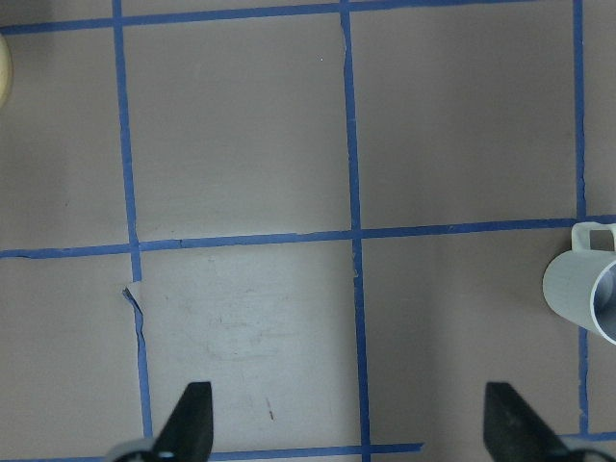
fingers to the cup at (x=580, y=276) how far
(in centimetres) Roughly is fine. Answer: 34 centimeters
